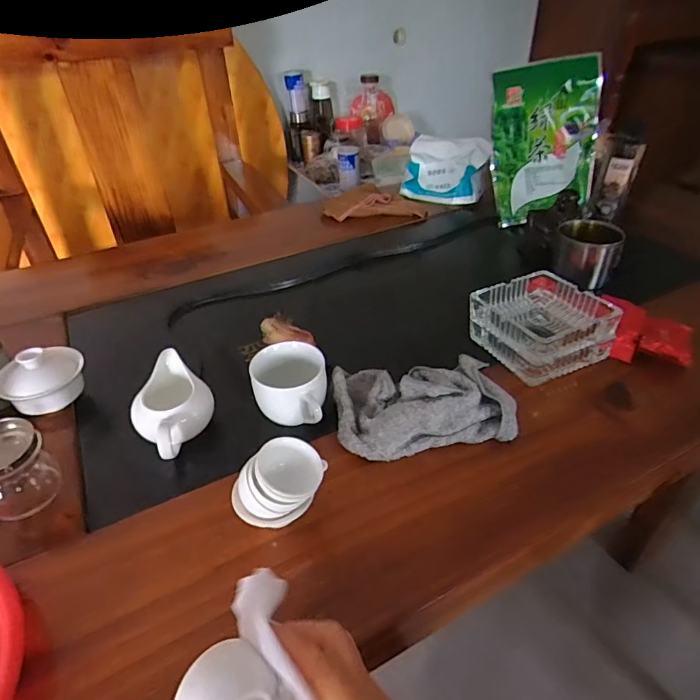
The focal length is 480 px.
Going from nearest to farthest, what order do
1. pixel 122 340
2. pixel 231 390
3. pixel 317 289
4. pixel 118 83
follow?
pixel 231 390 < pixel 122 340 < pixel 317 289 < pixel 118 83

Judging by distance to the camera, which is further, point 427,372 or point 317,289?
point 317,289

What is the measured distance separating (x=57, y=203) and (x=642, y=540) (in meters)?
1.838

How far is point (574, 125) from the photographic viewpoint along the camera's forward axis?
2.677 feet

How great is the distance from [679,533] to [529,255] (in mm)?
791

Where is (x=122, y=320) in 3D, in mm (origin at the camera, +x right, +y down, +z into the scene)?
(-319, -42, 678)

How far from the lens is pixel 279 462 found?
39.2 centimetres

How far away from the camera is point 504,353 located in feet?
1.816

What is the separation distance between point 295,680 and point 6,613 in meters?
0.239

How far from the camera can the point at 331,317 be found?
693 mm

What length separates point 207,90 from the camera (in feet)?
4.545

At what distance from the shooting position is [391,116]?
1.790 m

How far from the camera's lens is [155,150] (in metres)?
1.545

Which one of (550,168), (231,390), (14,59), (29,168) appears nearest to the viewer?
(231,390)

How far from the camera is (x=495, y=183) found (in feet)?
2.872

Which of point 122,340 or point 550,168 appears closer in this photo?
point 122,340

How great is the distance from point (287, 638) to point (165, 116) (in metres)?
1.633

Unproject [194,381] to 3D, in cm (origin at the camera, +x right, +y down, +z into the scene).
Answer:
(-16.1, 3.2, 49.8)

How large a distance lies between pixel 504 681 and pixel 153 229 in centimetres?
140.9

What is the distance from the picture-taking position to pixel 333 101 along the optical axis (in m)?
1.701

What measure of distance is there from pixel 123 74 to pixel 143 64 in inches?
4.09

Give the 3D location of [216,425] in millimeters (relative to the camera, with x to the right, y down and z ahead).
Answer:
(-149, 84, 536)

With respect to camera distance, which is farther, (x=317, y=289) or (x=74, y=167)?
(x=74, y=167)
